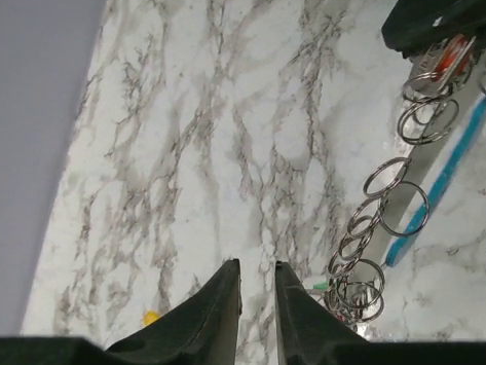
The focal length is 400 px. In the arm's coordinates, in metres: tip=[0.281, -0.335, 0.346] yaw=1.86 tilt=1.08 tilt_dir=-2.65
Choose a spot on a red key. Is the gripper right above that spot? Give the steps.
Red key: pixel (446, 52)
Where the gripper would land: (374, 281)
Error right in the image ≈ 0.070 m
Error up in the image ≈ 0.066 m
Image right, in the arm's axes = (cos(yaw), sin(yaw)) = (cos(1.86), sin(1.86)) = (-0.285, 0.958)
Image up, in the arm's axes = (-sin(yaw), cos(yaw)) = (-0.958, -0.285)
Move = error right × image right + error up × image up = 0.070 × (-0.285, 0.958) + 0.066 × (-0.958, -0.285) = (-0.083, 0.048) m
New position = tip + move = (0.281, -0.335) + (-0.083, 0.048) = (0.198, -0.287) m
Distance to move = √((-0.083)² + 0.048²) = 0.096 m
Lined up (within 0.02 m)? 0.096 ≥ 0.02, so no
